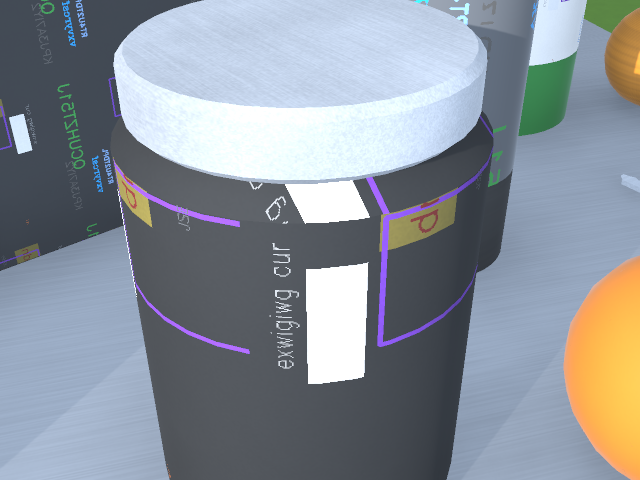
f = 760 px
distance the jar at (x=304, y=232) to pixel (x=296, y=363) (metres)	0.03
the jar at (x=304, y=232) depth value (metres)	0.14
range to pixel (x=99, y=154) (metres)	0.31
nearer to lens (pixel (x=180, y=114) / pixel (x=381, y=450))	pixel (x=180, y=114)
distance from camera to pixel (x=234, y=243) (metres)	0.14
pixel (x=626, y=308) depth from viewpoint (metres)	0.20
